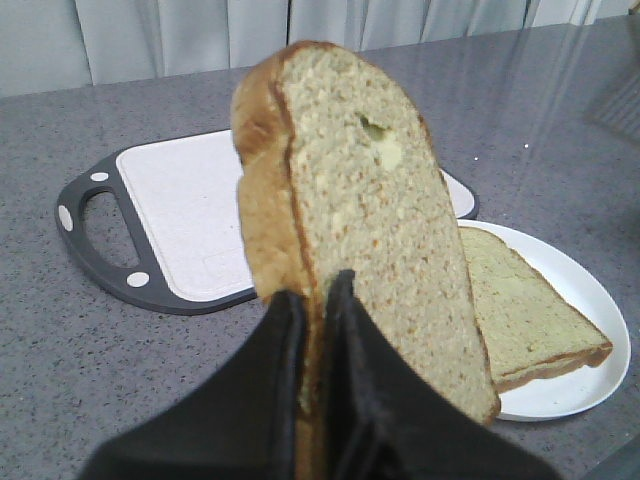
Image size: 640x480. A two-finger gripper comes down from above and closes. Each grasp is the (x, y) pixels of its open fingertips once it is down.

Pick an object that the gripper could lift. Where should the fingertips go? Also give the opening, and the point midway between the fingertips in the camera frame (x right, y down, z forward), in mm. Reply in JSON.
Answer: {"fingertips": [[46, 235], [98, 222]], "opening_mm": 39, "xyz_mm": [-203, 9, 404]}

